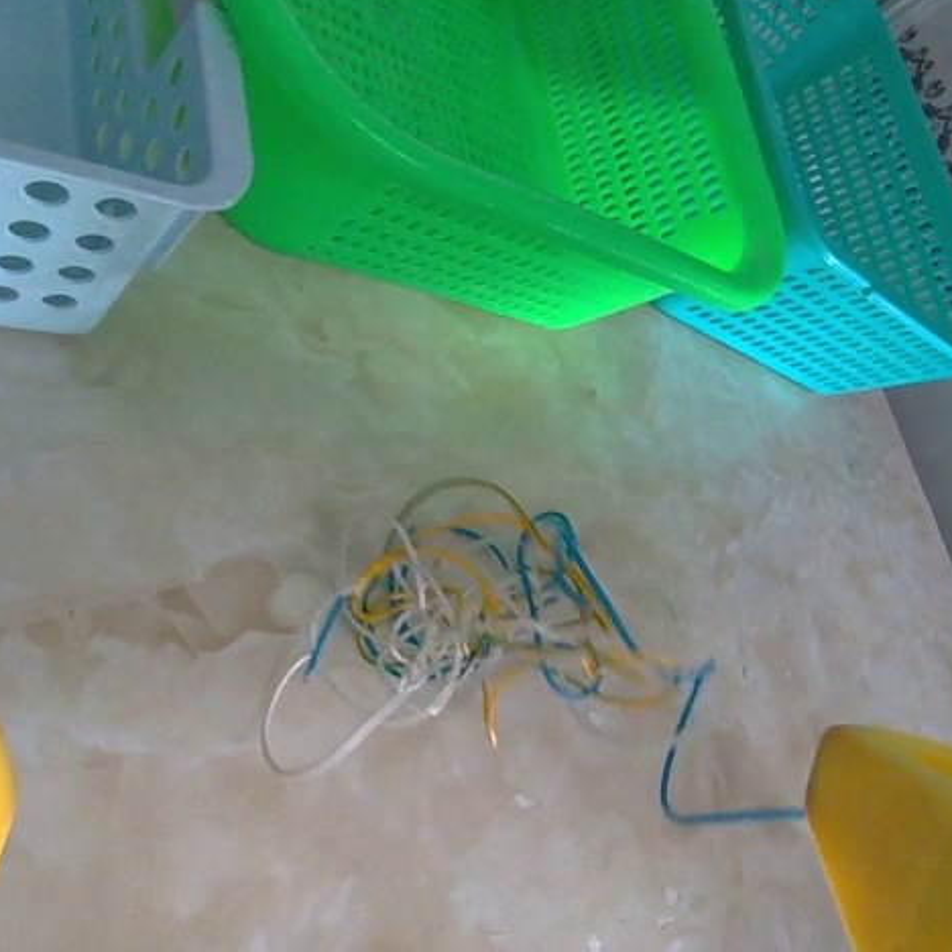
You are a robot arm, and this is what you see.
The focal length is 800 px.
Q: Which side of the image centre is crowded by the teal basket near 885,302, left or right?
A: right
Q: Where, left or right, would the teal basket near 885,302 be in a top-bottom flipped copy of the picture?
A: right
